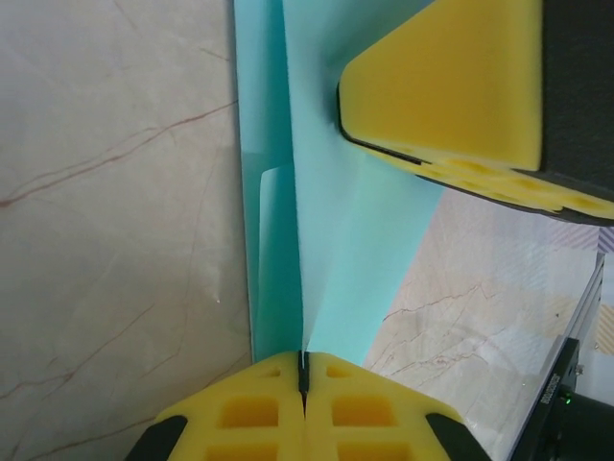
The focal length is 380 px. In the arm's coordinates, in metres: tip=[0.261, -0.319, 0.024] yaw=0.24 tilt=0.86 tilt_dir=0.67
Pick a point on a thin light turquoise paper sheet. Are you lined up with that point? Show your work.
Thin light turquoise paper sheet: at (363, 211)
Where the gripper would land, going straight down: (285, 365)
Error right in the picture ≈ 0.028 m
Error up in the picture ≈ 0.038 m
Picture right, in the arm's axes = (cos(yaw), sin(yaw)) = (cos(0.24), sin(0.24)) = (0.971, 0.238)
Picture up, in the arm's axes = (-sin(yaw), cos(yaw)) = (-0.238, 0.971)
Move = error right × picture right + error up × picture up = 0.028 × (0.971, 0.238) + 0.038 × (-0.238, 0.971) = (0.018, 0.044) m
Goal = tip + move = (0.261, -0.319) + (0.018, 0.044) = (0.279, -0.275) m
Length of the move = √(0.018² + 0.044²) = 0.048 m
Lined up (within 0.02 m)? 0.048 ≥ 0.02, so no
